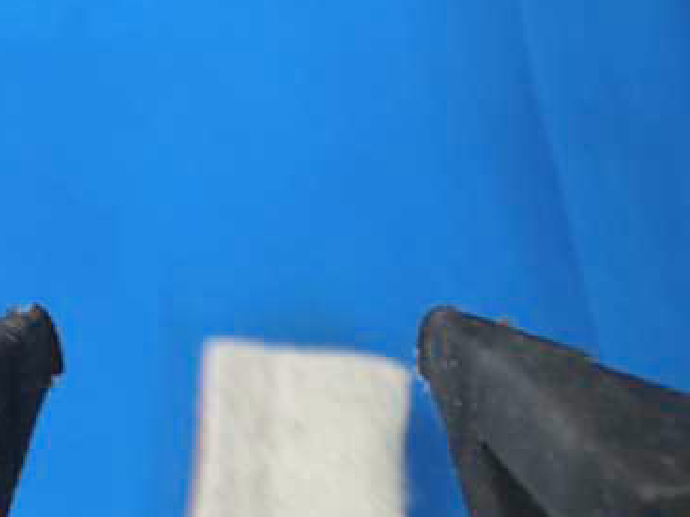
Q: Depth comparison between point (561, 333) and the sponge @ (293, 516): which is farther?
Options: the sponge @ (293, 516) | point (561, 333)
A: point (561, 333)
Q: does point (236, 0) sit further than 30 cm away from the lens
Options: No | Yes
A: Yes
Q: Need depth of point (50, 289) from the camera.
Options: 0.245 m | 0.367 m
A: 0.367 m
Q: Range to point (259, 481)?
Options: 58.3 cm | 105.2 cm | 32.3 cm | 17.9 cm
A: 32.3 cm
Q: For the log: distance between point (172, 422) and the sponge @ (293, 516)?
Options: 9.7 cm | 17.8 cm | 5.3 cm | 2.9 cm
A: 5.3 cm
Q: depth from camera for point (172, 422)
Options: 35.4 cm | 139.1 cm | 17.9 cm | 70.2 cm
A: 35.4 cm
